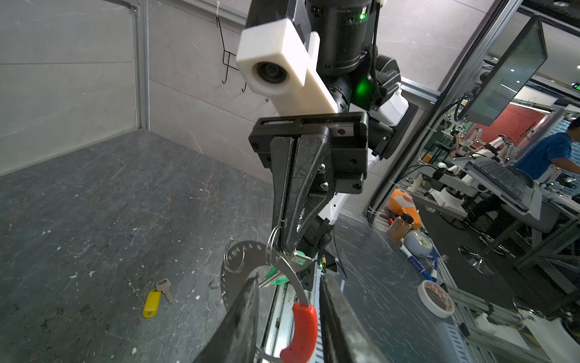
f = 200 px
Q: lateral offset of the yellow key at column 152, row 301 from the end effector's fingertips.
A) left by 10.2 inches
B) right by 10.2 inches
A

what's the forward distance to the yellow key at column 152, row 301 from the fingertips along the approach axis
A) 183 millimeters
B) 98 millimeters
A

